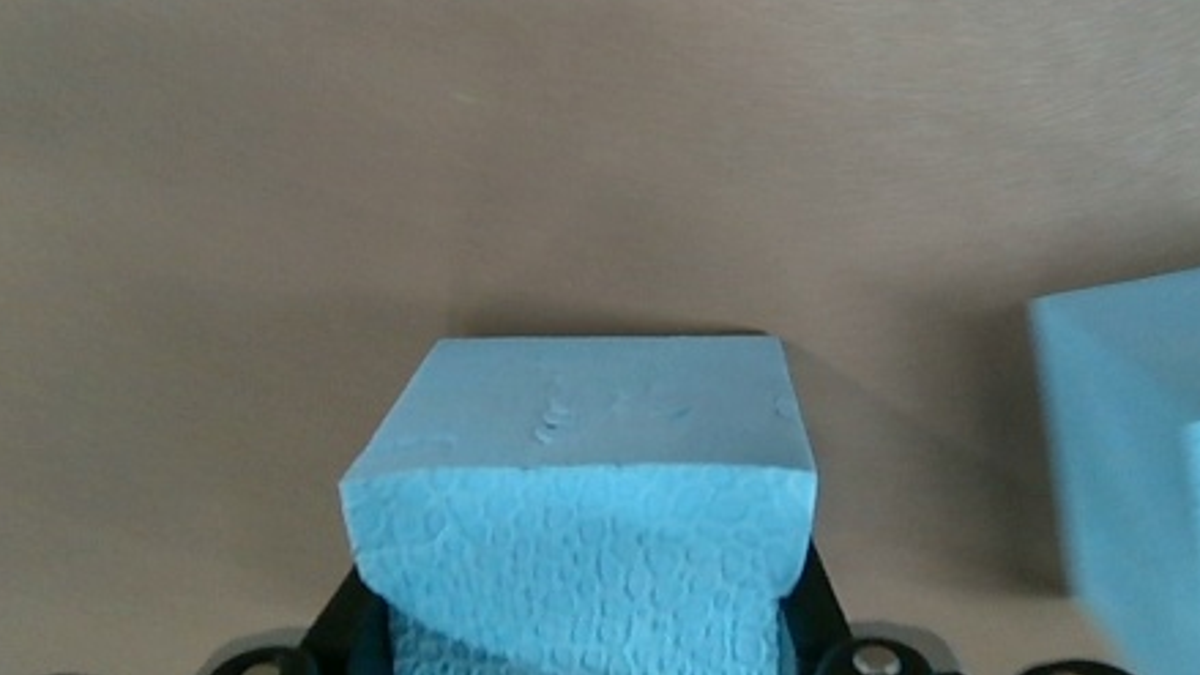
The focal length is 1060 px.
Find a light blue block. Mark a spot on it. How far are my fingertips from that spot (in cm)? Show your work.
Where the fingertips would meet: pixel (593, 567), depth ≈ 16.4 cm
Light blue block: pixel (580, 512), depth ≈ 12.5 cm
Forward = object depth − fingertip depth = 12.5 − 16.4 = -3.9 cm
Right of the fingertips ≈ 0.1 cm
Down from the fingertips ≈ -2.1 cm
Distance = √(forward² + right² + down²) = √((-3.9)² + 0.1² + (-2.1)²) = 4.4 cm
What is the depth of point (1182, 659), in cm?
14.7
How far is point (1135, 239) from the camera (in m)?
0.185
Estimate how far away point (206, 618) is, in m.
0.197
